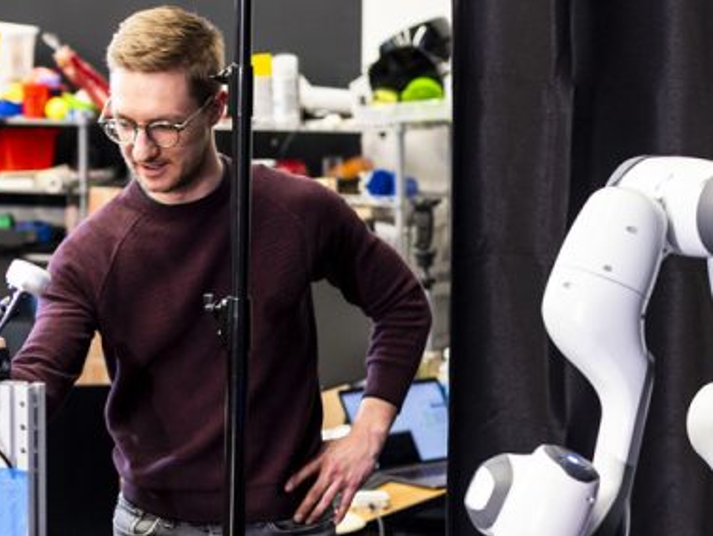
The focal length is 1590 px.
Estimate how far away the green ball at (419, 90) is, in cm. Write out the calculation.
Edge pixels: (399, 94), (444, 92)
Actual size ≈ 13.6 cm
Size in pixels = √((444 - 399)² + (94 - 92)²) = 45 px
Depth = focal length · actual size / size in pixels = 1590 · 13.6 / 45 = 480.5 cm
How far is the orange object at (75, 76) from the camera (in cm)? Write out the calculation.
Edge pixels: (42, 37), (107, 99)
Actual size ≈ 36.0 cm
Size in pixels = √((107 - 42)² + (99 - 37)²) = 90 px
Depth = focal length · actual size / size in pixels = 1590 · 36.0 / 90 = 636.0 cm
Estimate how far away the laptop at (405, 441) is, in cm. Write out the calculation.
Edge pixels: (343, 412), (448, 412)
Actual size ≈ 26.2 cm
Size in pixels = 448 - 343 = 105 px
Depth = focal length · actual size / size in pixels = 1590 · 26.2 / 105 = 396.7 cm
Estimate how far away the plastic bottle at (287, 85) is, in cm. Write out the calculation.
Edge pixels: (286, 53), (287, 126)
Actual size ≈ 25.4 cm
Size in pixels = √((287 - 286)² + (126 - 53)²) = 73 px
Depth = focal length · actual size / size in pixels = 1590 · 25.4 / 73 = 553.2 cm
